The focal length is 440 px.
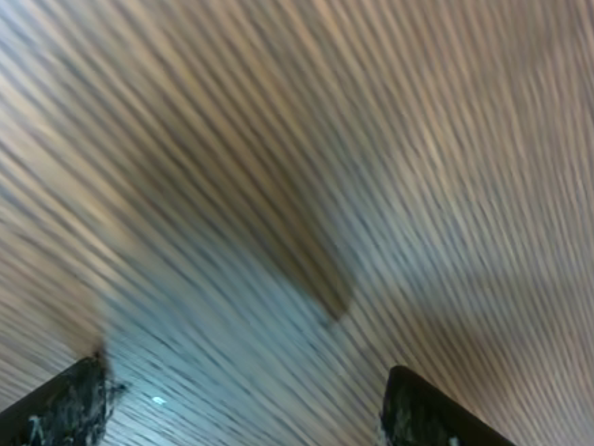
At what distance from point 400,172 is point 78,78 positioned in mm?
63

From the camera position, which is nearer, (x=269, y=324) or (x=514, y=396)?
(x=269, y=324)

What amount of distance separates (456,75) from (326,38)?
27 mm

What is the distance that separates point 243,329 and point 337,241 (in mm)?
30

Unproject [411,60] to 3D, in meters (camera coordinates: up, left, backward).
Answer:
(0.030, -0.020, -0.083)

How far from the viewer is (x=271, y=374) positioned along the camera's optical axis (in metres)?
0.111

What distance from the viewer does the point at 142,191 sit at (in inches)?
3.12

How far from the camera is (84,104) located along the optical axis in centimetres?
7.0

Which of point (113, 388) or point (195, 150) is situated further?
point (113, 388)

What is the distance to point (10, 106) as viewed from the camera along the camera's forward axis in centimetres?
6.6

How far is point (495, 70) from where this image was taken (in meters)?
0.089

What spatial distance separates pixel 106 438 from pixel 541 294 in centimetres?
12.1

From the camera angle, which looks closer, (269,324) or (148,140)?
(148,140)

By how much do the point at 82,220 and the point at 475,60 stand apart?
0.262ft

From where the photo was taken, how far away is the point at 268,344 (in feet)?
0.348

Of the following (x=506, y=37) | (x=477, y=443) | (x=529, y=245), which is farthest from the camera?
(x=529, y=245)

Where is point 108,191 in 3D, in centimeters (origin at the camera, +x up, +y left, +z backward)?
(0.6, 3.5, -7.7)

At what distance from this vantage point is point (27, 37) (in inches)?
2.47

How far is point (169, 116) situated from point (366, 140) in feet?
0.125

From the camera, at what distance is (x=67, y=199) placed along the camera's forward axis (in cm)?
7.6

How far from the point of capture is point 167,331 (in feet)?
0.315

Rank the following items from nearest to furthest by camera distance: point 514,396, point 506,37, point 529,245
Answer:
point 506,37 → point 529,245 → point 514,396

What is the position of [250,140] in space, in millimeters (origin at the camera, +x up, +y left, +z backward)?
(15, 9, -81)
